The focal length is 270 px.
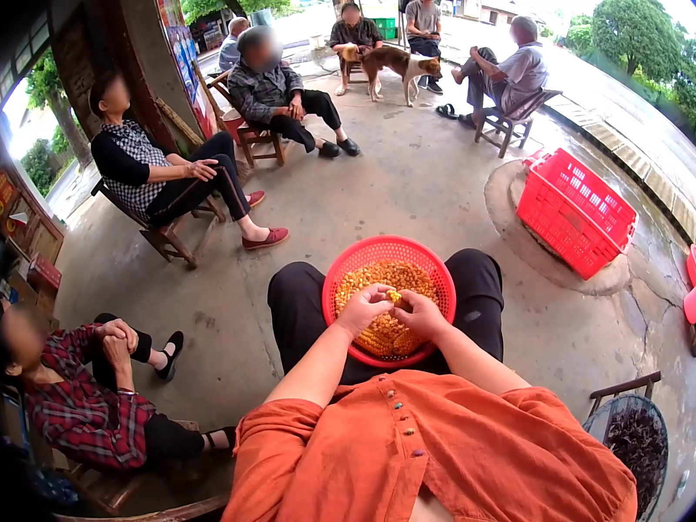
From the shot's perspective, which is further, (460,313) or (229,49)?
(229,49)

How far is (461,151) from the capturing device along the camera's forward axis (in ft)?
5.441

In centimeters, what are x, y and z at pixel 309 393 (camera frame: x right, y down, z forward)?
(-6.6, 21.7, 39.9)

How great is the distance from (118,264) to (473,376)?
2.162m

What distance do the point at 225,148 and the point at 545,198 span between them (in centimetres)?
156.7

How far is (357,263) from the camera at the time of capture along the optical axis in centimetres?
68.3

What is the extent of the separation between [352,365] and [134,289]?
153.5 centimetres

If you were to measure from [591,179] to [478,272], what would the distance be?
4.170 feet

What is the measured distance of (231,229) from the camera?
1410mm

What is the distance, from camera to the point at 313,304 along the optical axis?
0.575 meters

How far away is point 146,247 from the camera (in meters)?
1.427

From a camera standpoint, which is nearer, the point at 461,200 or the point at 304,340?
the point at 304,340

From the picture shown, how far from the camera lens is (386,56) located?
1839 mm

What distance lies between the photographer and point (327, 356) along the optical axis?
1.520 ft

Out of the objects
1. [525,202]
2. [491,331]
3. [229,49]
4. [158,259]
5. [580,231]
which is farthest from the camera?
[229,49]

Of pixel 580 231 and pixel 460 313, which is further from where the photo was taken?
pixel 580 231

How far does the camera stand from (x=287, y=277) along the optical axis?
607 mm

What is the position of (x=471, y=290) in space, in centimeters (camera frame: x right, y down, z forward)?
(27.3, 6.7, 54.9)

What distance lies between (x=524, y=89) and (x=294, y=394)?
6.654 ft

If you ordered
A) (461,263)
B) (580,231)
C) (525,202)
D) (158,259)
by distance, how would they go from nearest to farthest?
1. (461,263)
2. (580,231)
3. (525,202)
4. (158,259)

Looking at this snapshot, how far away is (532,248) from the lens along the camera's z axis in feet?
3.825

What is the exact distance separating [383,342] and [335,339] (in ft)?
0.407

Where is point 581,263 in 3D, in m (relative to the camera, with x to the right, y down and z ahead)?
(1.166, 0.020, 0.970)
